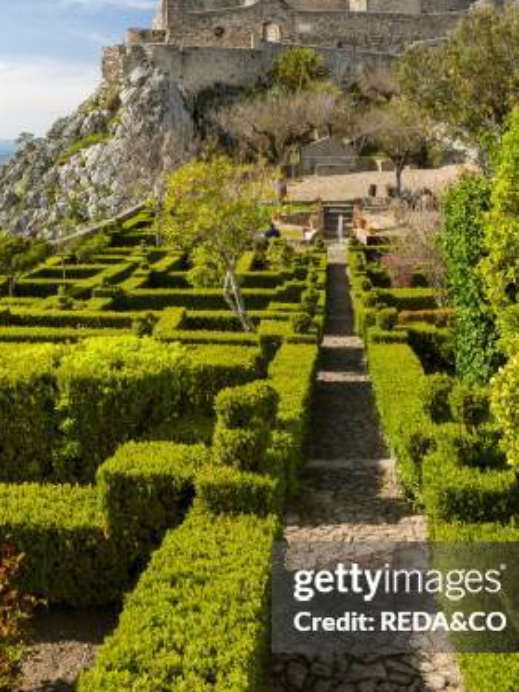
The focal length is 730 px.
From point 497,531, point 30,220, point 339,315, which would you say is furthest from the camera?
point 30,220

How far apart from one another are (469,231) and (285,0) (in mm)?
72535

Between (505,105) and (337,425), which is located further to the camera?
(505,105)

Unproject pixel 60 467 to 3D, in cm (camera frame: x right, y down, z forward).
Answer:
(-288, 178, 1070)

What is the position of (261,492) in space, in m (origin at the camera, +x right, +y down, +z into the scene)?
(0.02, 1.45, 7.15)

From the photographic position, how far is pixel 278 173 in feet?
112

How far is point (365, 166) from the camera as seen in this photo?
59402 millimetres

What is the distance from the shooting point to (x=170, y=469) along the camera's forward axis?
25.5ft

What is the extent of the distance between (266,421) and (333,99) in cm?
5854

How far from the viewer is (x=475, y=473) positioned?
7563mm

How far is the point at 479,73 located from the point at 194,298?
56.1ft

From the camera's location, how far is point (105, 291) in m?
24.0

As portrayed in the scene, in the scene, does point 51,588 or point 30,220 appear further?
point 30,220

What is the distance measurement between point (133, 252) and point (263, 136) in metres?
28.3

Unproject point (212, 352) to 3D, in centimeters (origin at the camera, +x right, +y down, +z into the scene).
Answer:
(-85, 14, 1371)

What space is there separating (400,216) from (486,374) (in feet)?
84.4

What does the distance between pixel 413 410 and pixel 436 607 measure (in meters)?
4.05

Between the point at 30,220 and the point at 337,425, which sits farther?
the point at 30,220

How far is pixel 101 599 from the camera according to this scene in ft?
24.6

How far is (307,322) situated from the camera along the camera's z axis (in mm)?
17915

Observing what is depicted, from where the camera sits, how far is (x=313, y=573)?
7.29 m

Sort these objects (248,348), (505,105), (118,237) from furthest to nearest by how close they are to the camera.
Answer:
1. (118,237)
2. (505,105)
3. (248,348)

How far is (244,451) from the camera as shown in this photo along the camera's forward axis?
7733mm
